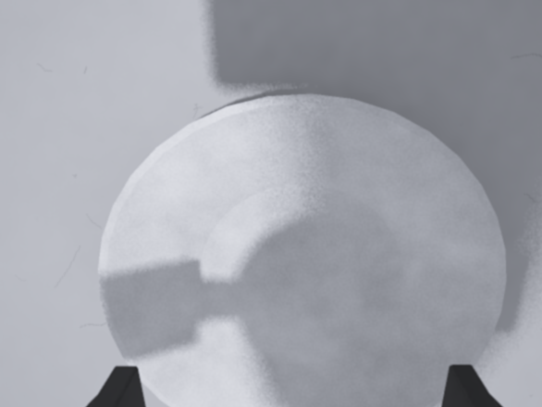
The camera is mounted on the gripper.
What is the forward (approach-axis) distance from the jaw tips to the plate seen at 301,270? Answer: about 7.2 centimeters
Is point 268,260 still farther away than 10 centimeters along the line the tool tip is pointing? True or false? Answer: false
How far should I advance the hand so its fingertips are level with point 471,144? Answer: about 7.6 centimeters
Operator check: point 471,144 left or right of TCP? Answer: right
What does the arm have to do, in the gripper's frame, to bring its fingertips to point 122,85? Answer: left: 6.9 centimeters, up: 8.1 centimeters, forward: 7.7 centimeters
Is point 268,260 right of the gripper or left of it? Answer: left
